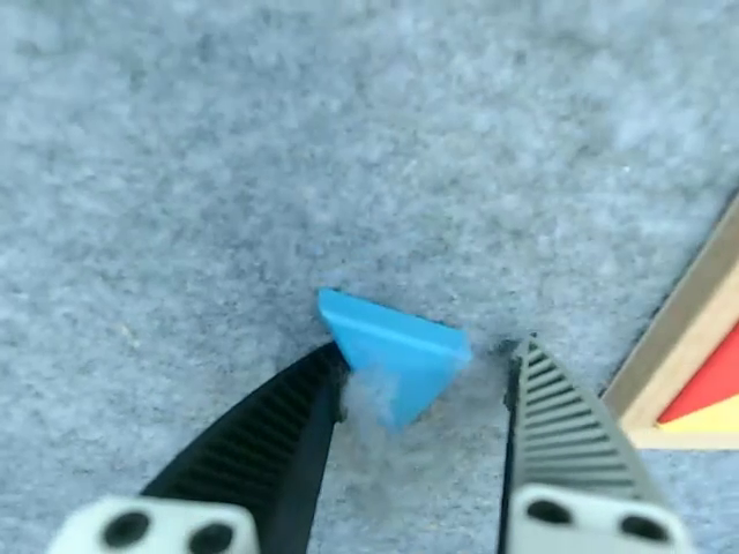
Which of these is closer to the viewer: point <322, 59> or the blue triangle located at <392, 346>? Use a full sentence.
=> Measured from the camera, the closer of point <322, 59> and the blue triangle located at <392, 346> is point <322, 59>.
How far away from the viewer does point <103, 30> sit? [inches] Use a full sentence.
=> Point <103, 30> has a depth from the camera of 2.8 inches.
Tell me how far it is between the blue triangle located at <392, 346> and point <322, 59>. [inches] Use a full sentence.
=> The real-world distance between the blue triangle located at <392, 346> and point <322, 59> is approximately 2.2 inches.
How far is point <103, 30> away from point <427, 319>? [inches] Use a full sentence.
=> The straight-line distance between point <103, 30> and point <427, 319> is 3.0 inches.
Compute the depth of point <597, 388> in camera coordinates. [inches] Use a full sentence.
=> The distance from the camera to point <597, 388> is 5.2 inches.
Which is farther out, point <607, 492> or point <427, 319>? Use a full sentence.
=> Between point <607, 492> and point <427, 319>, the more distant from the lens is point <427, 319>.
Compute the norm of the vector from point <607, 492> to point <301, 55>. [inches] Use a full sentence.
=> Taking depth into account, point <607, 492> and point <301, 55> are 3.1 inches apart.
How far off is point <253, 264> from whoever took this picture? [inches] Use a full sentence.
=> The z-distance from the camera to point <253, 264> is 3.9 inches.
